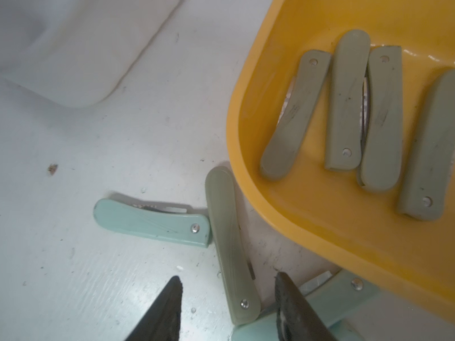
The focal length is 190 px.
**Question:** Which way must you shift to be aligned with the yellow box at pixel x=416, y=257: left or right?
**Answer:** Right!

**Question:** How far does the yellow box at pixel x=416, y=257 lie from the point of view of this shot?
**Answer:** It's about 121 mm away.

